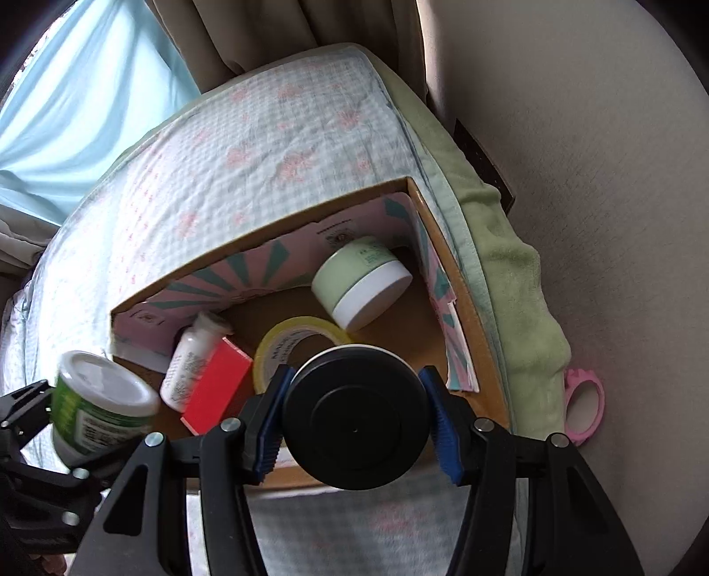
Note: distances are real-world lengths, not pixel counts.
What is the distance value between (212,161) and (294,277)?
284 millimetres

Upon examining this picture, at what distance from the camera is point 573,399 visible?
275mm

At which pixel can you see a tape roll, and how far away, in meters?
[299, 335], 0.234 meters

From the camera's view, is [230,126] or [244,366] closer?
[244,366]

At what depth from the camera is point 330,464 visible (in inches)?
3.18

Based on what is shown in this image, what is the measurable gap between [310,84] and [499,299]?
1.445 feet

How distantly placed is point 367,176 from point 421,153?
7.1cm

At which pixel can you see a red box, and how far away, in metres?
(217, 390), 0.217 metres

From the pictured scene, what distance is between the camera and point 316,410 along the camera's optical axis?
0.083 meters

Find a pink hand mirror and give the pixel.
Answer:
[584,407]

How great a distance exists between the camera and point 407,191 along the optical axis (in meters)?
0.166

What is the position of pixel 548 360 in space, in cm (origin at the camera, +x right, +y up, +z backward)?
(19.2, -5.6, -21.5)

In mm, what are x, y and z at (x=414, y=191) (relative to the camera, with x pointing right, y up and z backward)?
(38, 70, -159)

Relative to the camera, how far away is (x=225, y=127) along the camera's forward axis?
0.362 metres

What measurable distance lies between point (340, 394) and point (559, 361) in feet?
0.826

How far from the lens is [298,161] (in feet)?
1.004

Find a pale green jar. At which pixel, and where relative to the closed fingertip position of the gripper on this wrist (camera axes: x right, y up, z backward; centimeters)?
(361, 283), offset (0.4, 5.0, -5.4)

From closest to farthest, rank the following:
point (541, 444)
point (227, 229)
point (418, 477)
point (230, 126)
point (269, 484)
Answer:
point (541, 444)
point (269, 484)
point (418, 477)
point (227, 229)
point (230, 126)

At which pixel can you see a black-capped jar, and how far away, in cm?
[356, 417], 8.2 cm

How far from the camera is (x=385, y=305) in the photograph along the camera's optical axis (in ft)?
0.667

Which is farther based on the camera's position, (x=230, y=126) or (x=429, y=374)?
(x=230, y=126)

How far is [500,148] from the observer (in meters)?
0.397

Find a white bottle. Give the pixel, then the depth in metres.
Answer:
[191,354], 0.225 metres
